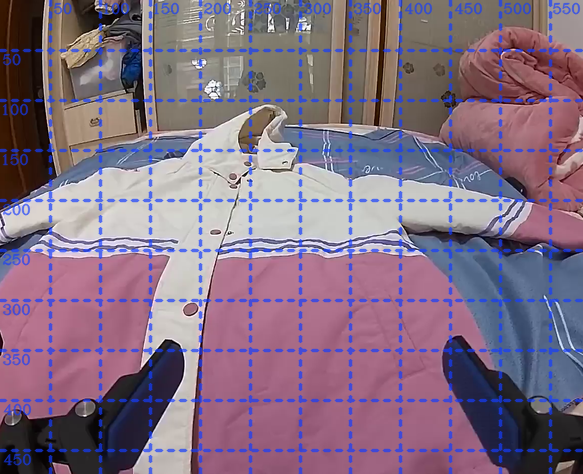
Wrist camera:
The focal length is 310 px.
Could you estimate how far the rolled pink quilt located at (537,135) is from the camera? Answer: Roughly 22.7 inches
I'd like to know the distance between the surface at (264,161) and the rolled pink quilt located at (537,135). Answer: Roughly 26.8 inches
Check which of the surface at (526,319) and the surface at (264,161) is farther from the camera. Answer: The surface at (264,161)
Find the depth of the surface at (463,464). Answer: Roughly 5.7 inches
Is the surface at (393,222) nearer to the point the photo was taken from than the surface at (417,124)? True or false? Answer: True
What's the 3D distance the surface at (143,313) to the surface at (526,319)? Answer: Roughly 15.1 inches
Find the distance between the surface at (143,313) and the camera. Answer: Roughly 10.5 inches
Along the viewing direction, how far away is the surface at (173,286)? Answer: Roughly 11.7 inches
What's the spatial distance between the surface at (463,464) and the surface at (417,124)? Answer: Roughly 52.0 inches
